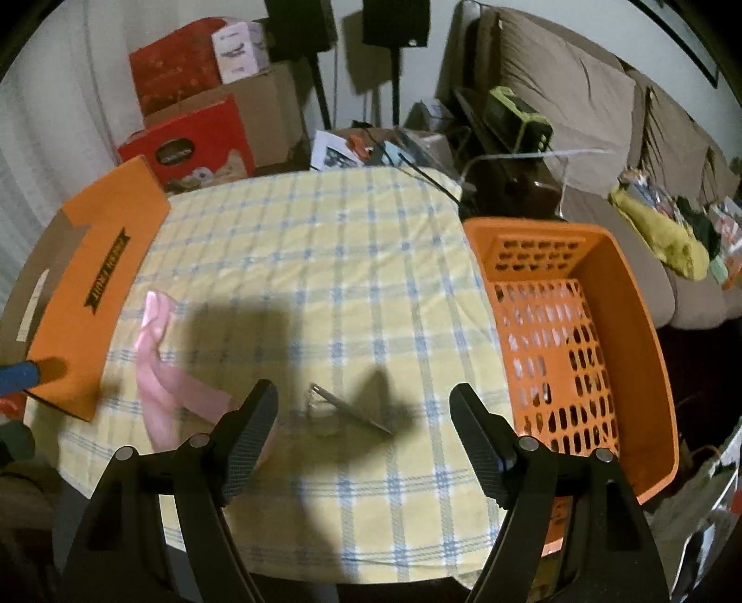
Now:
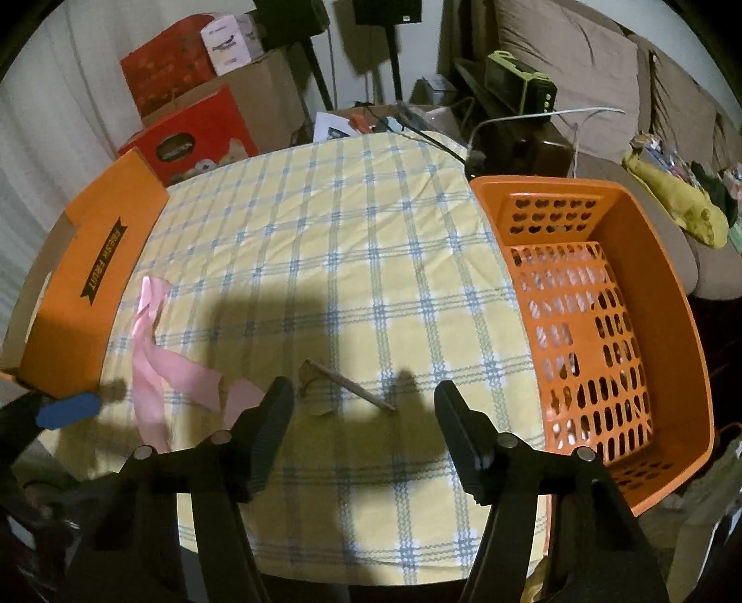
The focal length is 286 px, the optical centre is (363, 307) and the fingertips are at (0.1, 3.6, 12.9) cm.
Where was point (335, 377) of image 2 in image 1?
[337, 403]
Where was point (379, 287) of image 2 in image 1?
[379, 324]
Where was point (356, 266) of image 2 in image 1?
[358, 302]
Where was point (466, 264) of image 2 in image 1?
[456, 307]
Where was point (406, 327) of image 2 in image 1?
[402, 361]
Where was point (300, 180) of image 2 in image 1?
[305, 209]
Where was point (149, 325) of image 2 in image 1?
[155, 341]
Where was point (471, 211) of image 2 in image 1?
[464, 256]
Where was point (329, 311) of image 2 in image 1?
[334, 343]
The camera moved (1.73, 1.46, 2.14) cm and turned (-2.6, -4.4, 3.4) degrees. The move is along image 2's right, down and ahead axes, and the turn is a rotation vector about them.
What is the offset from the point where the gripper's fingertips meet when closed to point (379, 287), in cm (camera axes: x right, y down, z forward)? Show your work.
Same point in image 1: (379, 324)
Lens distortion: small
With the camera's turn undone = (379, 324) rotated by (2.6, 4.4, -3.4) degrees = (402, 309)
Disparity in x = 402 - 379 = 23 px
Pixels from centre = 402 - 363 = 39 px
Depth = (focal length * move right - pixels from centre * move ahead) / disparity = (286 * 1.73 - 39 * 2.14) / 23 = (494.78 - 83.46) / 23 = 411.32 / 23 = 17.9 cm
Right of the camera = (x - centre x) * depth / focal length = (379 - 363) * 17.9 / 286 = 1.0 cm
Down from the camera = (y - centre y) * depth / focal length = (287 - 307) * 17.9 / 286 = -1.3 cm
Offset = (right, down, depth) - fingertips = (1.0, -1.3, 17.9) - (0.1, 3.6, 12.9) = (0.9, -4.9, 5.0) cm
Between the fingers? no
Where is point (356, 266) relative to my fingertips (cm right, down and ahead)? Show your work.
Same point in image 1: (358, 302)
Lens distortion: small
With the camera's turn undone = (358, 302) rotated by (2.6, 4.4, -3.4) degrees = (379, 289)
Disparity in x = 379 - 356 = 23 px
Pixels from centre = 379 - 363 = 16 px
Depth = (focal length * move right - pixels from centre * move ahead) / disparity = (286 * 1.73 - 16 * 2.14) / 23 = (494.78 - 34.24) / 23 = 460.54 / 23 = 20.0 cm
Right of the camera = (x - centre x) * depth / focal length = (356 - 363) * 20.0 / 286 = -0.5 cm
Down from the camera = (y - centre y) * depth / focal length = (266 - 307) * 20.0 / 286 = -2.9 cm
Offset = (right, down, depth) - fingertips = (-0.5, -2.9, 20.0) - (0.1, 3.6, 12.9) = (-0.6, -6.5, 7.1) cm
Between the fingers? no
